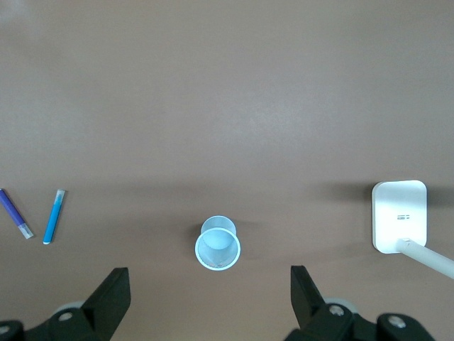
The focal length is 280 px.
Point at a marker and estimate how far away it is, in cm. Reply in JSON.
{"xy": [60, 192], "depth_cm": 62.8}
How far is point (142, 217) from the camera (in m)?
0.64
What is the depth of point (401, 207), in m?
0.62
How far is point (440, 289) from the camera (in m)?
0.66
